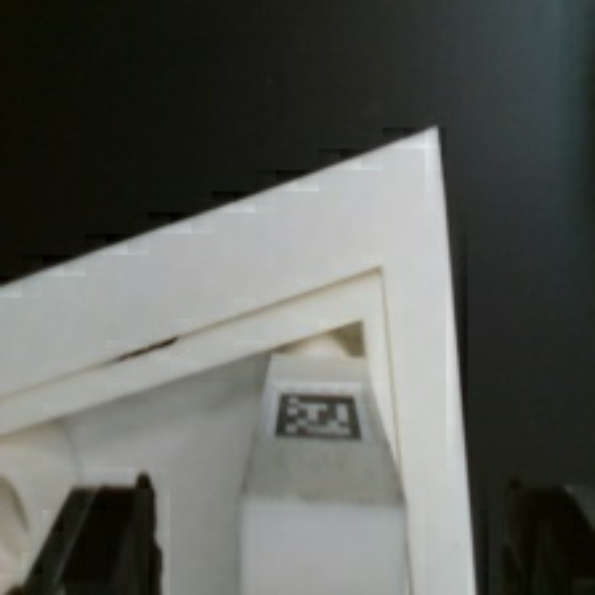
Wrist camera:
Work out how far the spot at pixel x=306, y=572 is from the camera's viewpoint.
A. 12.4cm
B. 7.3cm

B. 7.3cm

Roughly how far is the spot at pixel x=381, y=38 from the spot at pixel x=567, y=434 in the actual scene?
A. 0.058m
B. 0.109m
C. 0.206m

B. 0.109m

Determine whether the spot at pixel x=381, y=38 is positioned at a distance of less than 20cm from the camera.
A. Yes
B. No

A. Yes

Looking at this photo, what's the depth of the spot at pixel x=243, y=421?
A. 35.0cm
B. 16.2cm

B. 16.2cm

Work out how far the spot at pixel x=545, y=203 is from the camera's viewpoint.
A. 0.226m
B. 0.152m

B. 0.152m

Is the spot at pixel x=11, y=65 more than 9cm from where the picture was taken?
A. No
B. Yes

B. Yes

